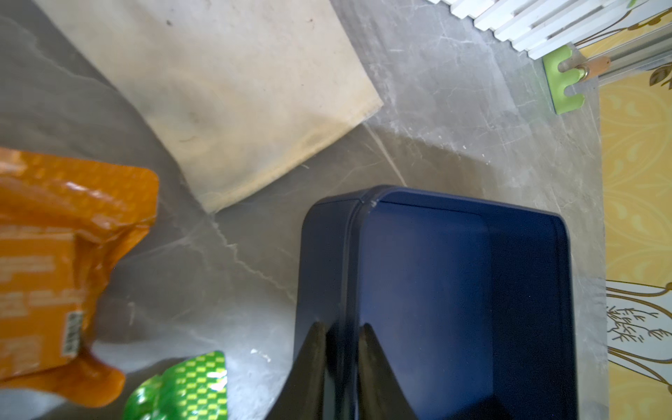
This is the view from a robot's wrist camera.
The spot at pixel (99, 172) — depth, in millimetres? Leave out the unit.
84

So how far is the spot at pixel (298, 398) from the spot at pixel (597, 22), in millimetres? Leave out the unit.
399

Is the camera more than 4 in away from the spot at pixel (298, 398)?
no

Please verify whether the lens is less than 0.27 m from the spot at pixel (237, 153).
yes

